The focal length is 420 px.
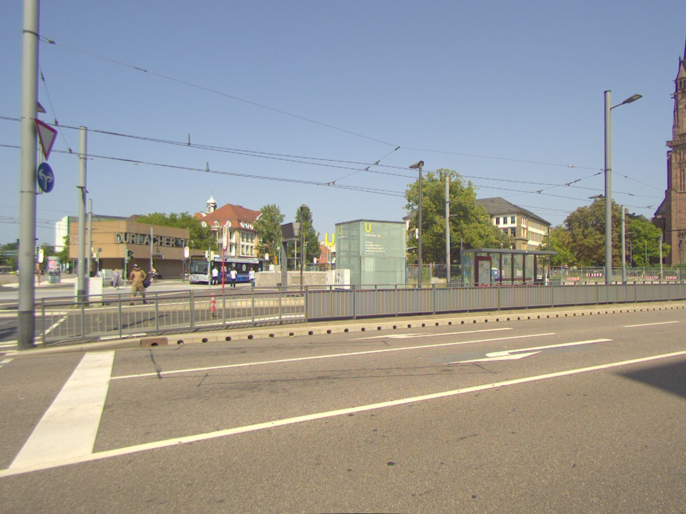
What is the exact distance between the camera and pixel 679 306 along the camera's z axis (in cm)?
1767

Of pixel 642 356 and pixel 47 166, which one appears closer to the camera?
pixel 642 356

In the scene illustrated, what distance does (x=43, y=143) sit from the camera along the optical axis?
8.90m

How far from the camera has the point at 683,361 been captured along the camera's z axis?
20.7 feet

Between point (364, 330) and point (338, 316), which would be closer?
point (364, 330)

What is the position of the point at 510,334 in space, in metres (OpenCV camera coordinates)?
(3.81, 1.69, 9.38)

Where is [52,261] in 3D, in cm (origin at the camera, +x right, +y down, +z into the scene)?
(-3139, 53, 4733)

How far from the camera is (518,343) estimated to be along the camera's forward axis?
322 inches

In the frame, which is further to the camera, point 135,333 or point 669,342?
point 135,333

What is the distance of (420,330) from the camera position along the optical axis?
10.2m

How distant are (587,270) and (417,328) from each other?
3722cm

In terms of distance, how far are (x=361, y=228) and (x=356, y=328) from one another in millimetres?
13937

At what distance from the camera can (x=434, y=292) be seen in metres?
13.3

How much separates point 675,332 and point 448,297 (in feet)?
19.4

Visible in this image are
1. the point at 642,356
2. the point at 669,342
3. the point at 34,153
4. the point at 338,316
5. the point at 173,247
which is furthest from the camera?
the point at 173,247

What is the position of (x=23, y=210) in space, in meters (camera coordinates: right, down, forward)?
(-6.17, -0.87, 8.48)

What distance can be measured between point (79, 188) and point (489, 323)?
55.7 ft

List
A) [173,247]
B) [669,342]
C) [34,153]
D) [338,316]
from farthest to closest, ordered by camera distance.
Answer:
[173,247]
[338,316]
[34,153]
[669,342]

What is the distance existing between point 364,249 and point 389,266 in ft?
9.38

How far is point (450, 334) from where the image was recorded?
31.2 feet

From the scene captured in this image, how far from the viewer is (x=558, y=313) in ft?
48.3

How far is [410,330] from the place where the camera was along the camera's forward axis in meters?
10.4

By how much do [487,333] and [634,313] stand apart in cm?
809
